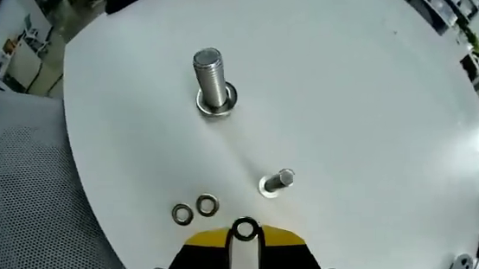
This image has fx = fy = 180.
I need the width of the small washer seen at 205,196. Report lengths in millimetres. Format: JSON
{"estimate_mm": 20}

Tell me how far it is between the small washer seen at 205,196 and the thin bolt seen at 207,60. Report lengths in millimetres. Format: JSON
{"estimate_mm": 105}

